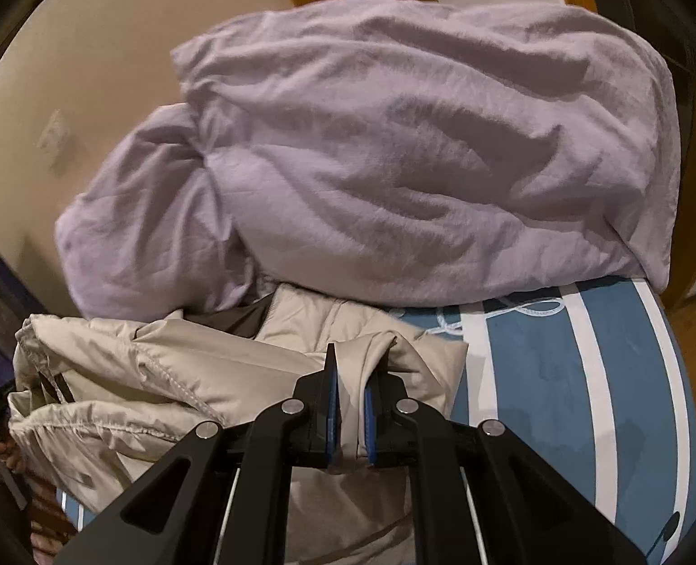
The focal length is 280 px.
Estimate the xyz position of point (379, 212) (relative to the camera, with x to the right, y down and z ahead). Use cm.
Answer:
(2.6, -5.8, 22.3)

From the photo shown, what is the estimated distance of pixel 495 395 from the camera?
0.710ft

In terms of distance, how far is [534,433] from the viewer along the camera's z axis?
178 millimetres

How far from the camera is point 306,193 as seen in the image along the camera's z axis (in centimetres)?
23.8

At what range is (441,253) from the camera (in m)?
0.24

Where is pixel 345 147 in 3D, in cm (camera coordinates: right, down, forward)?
(-0.2, -10.8, 20.3)

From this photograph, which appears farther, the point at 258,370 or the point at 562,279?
the point at 562,279

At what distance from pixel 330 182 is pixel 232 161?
0.12 metres

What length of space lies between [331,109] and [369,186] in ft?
0.23

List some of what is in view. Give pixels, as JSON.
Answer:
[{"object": "jacket", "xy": [170, 386]}]

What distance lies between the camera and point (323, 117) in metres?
0.19

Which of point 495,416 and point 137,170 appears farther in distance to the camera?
point 137,170

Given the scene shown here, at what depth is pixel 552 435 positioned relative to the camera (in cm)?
16.8

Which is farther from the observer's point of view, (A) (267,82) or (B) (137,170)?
(B) (137,170)

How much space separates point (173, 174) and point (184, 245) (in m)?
0.10

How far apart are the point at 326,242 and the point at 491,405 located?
0.711ft

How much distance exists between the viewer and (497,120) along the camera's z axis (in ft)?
0.54

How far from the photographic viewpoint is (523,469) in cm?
5.0
